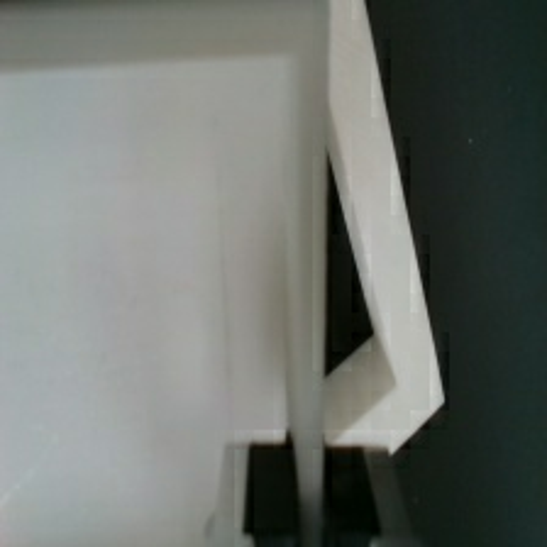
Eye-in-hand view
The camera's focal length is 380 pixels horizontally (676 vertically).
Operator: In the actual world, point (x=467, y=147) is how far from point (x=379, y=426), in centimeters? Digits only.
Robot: 9.0
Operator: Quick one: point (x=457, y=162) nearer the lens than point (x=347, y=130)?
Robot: no
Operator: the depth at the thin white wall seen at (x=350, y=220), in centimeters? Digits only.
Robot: 17.0
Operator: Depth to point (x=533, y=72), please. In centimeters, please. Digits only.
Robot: 19.1
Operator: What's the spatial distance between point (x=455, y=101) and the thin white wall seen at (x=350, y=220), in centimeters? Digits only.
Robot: 6.7
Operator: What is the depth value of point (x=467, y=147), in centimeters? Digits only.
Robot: 19.4
